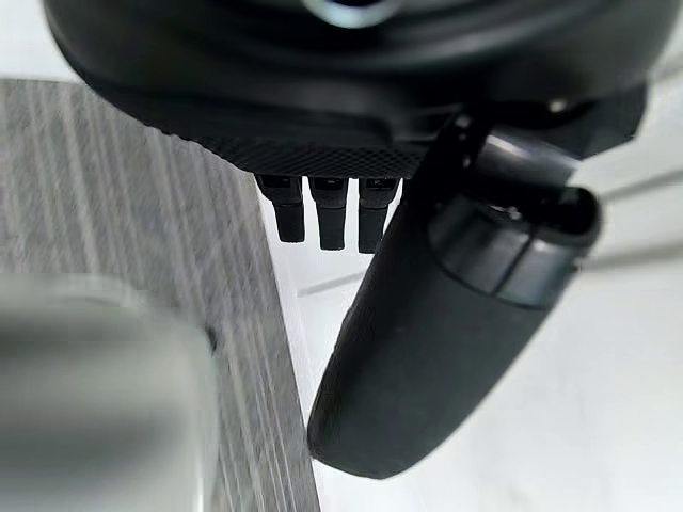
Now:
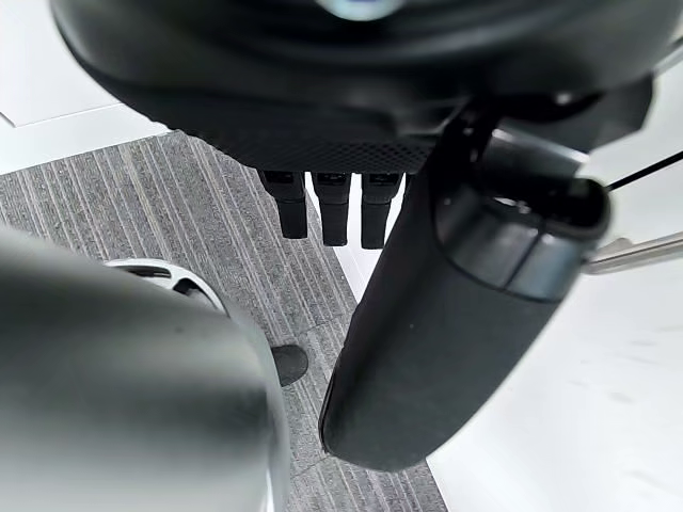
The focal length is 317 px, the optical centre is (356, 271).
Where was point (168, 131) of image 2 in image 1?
hidden
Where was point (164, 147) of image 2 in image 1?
hidden
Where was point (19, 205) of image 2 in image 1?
out of view
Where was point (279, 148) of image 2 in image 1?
on the gripper
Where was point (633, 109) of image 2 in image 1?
on the gripper
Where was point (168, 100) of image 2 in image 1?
on the gripper
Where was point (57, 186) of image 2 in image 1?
out of view
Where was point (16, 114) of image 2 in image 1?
out of view
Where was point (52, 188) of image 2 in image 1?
out of view
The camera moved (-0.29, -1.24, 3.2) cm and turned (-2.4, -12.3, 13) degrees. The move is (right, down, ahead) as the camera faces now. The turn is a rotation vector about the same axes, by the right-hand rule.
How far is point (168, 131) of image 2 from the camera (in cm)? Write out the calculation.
Match in image 1: hidden, so can't triangulate
Depth: about 57.6 cm
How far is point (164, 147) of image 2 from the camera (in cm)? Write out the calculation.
Match in image 1: hidden, so can't triangulate
Depth: about 58.5 cm
